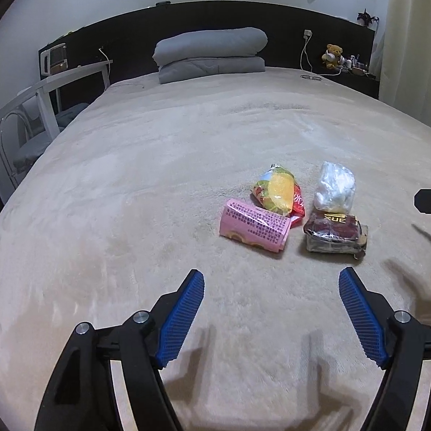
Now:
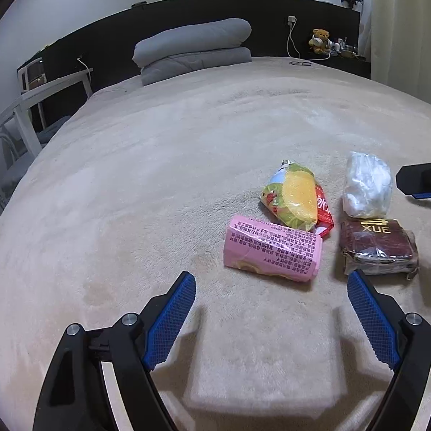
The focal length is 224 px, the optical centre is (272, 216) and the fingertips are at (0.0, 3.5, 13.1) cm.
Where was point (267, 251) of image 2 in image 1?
[250, 224]
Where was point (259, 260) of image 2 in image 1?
[244, 230]
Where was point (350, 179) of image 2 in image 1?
[319, 181]
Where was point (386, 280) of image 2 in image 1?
[339, 259]
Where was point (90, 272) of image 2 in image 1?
[115, 231]
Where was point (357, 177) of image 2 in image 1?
[325, 180]
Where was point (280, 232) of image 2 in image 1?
[261, 212]
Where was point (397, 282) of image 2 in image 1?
[347, 261]
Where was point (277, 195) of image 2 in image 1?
[264, 189]
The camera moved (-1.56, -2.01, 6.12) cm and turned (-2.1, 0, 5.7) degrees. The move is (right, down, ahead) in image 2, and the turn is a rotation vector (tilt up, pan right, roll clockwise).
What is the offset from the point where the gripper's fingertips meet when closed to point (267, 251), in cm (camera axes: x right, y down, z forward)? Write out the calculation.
In image 1: (250, 224)
Lens distortion: small
Without the rotation = (250, 224) rotated by (2.1, 0, -5.7) degrees = (251, 218)
Parallax in y = 218 - 251 = -33 px
Pixels from centre = 218 - 216 = 2 px
Depth = (focal length · move down - pixels from centre · move ahead) / parallax = (224 · (-2.01) - 2 · 6.12) / (-33) = (-450.24 - 12.24) / (-33) = -462.48 / (-33) = 14.0 cm
Right of the camera = (x - centre x) · depth / focal length = (267 - 272) · 14.0 / 224 = -0.3 cm
Down from the camera = (y - centre y) · depth / focal length = (251 - 216) · 14.0 / 224 = 2.2 cm
Offset = (right, down, depth) - fingertips = (-0.3, 2.2, 14.0) - (0.0, 3.5, 13.1) = (-0.3, -1.3, 0.9) cm
If I closed now, would that point be between the fingertips? maybe
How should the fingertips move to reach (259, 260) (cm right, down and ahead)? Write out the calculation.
In image 1: (244, 230)
Lens distortion: small
Without the rotation = (244, 230) rotated by (2.1, 0, -5.7) degrees = (245, 224)
Parallax in y = 224 - 260 = -36 px
Pixels from centre = 224 - 216 = 8 px
Depth = (focal length · move down - pixels from centre · move ahead) / parallax = (224 · (-2.01) - 8 · 6.12) / (-36) = (-450.24 - 48.96) / (-36) = -499.2 / (-36) = 13.9 cm
Right of the camera = (x - centre x) · depth / focal length = (259 - 272) · 13.9 / 224 = -0.8 cm
Down from the camera = (y - centre y) · depth / focal length = (260 - 216) · 13.9 / 224 = 2.7 cm
Offset = (right, down, depth) - fingertips = (-0.8, 2.7, 13.9) - (0.0, 3.5, 13.1) = (-0.8, -0.8, 0.8) cm
If I closed now, would that point be between the fingertips? maybe
